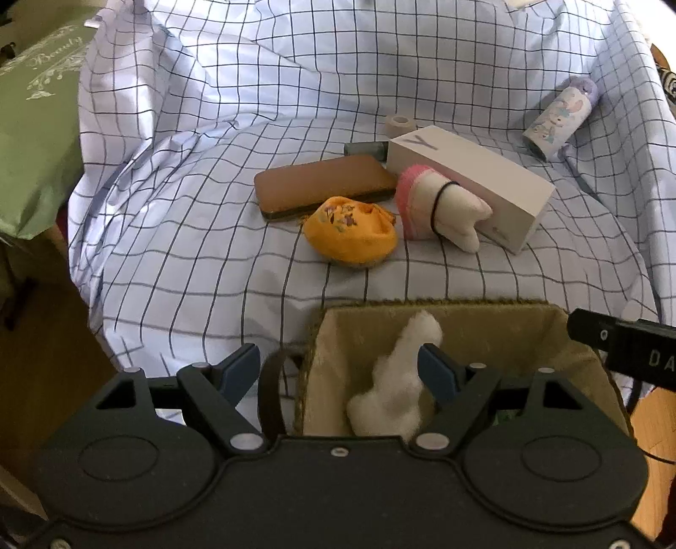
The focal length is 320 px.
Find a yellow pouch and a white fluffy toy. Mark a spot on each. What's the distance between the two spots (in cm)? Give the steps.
Yellow pouch: at (355, 233), depth: about 24.0 cm
White fluffy toy: at (388, 410), depth: about 20.8 cm
Gap across the image: about 13.0 cm
Depth gap = 24.0 - 20.8 = 3.2 cm
Straight-line distance = sqrt(gap across the image^2 + depth gap^2) = sqrt(13.0^2 + 3.2^2) = 13.4 cm
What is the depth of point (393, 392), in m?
0.204
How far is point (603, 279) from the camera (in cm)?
26.7
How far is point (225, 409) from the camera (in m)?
0.070
